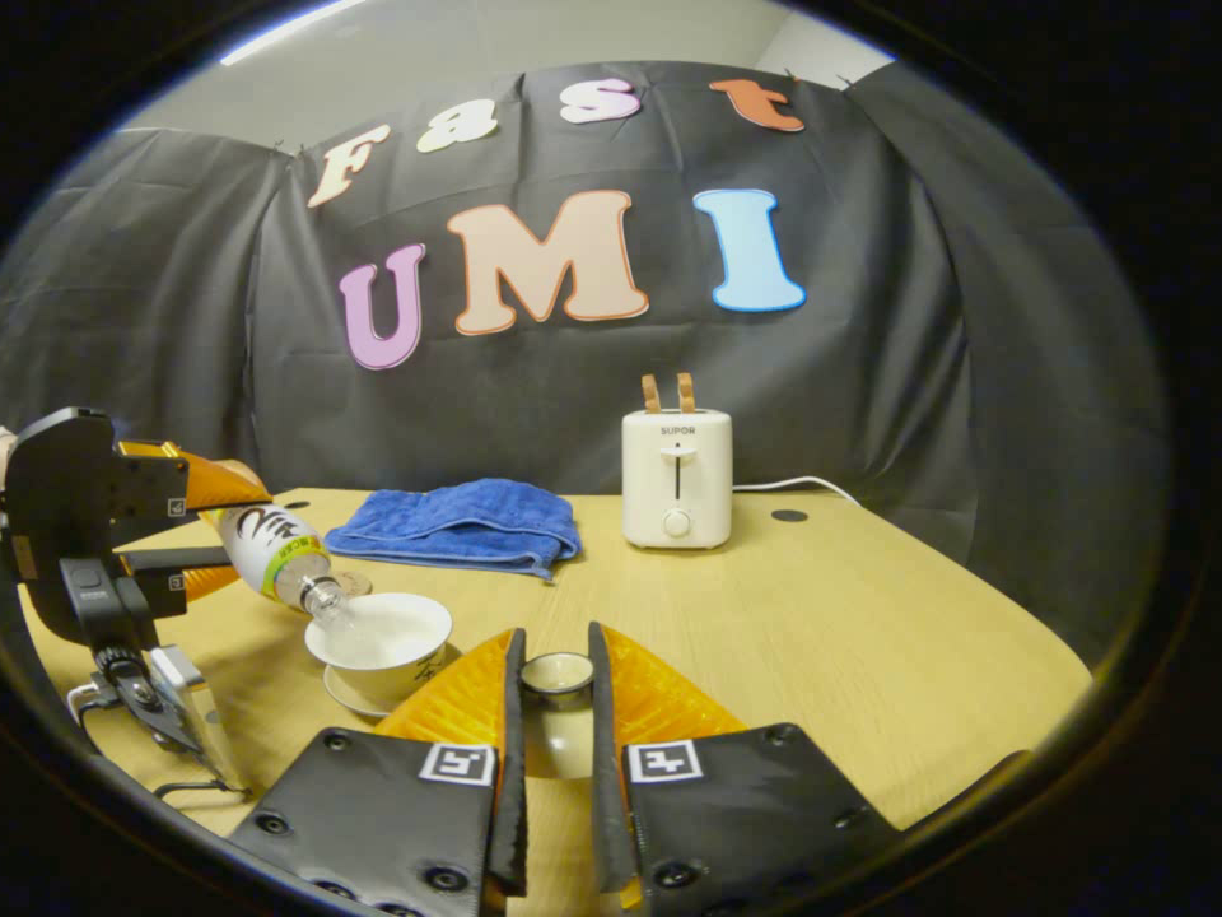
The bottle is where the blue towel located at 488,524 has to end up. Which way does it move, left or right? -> left
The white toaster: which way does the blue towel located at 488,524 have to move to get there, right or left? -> right
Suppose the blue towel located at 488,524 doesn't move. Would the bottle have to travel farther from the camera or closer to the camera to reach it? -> farther
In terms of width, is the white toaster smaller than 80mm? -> No
